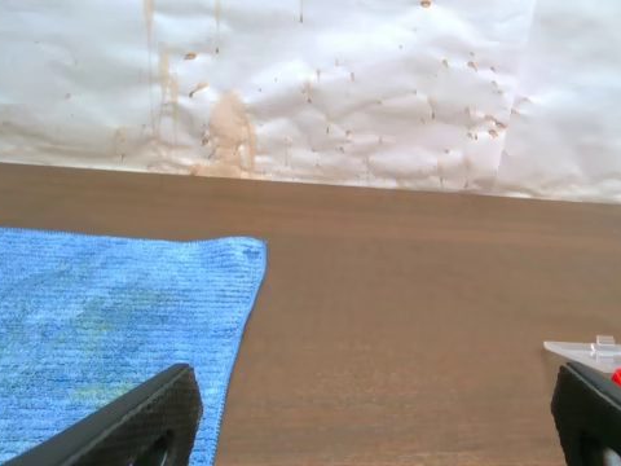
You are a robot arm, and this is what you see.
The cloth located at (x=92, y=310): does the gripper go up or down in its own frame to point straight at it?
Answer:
down
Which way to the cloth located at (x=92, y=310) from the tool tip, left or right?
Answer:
left
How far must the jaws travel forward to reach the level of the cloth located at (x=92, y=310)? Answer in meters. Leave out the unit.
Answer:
0.19
